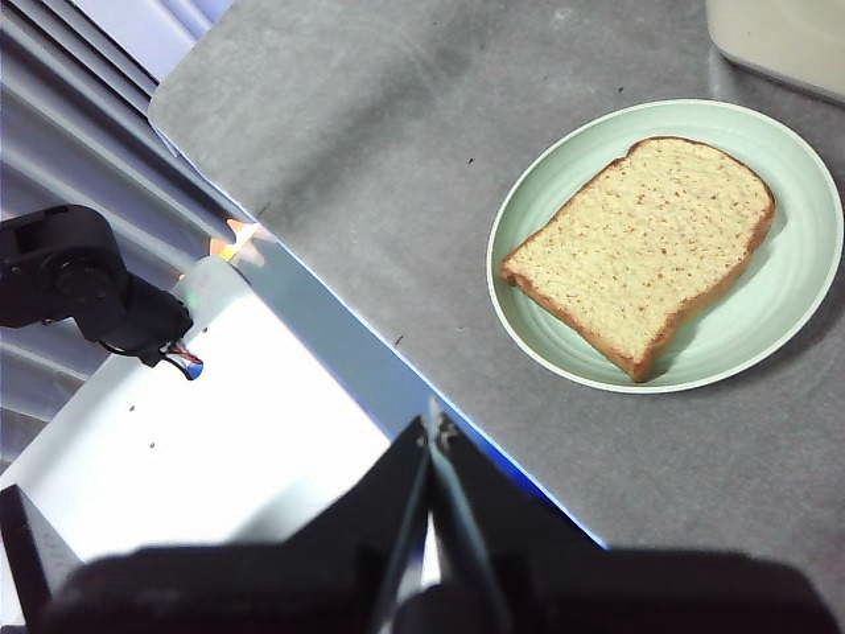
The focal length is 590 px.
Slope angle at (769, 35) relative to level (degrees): 84 degrees
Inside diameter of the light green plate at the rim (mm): 190 mm
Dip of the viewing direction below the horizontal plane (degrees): 54 degrees
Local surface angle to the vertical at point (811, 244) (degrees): 48 degrees
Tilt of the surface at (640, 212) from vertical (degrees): 87 degrees
